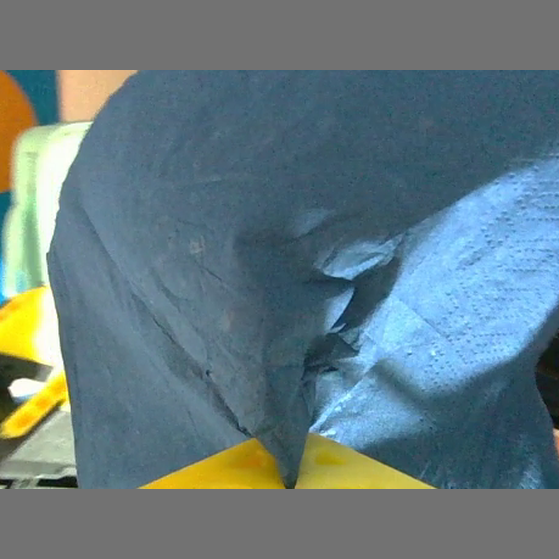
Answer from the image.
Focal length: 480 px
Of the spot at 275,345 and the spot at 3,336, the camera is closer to the spot at 275,345.
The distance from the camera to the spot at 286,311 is 8.7 cm.
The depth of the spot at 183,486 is 7.1 cm.
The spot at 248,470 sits 7.5 cm from the camera.
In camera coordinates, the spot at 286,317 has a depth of 8.7 cm.
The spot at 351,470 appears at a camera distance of 7.5 cm.
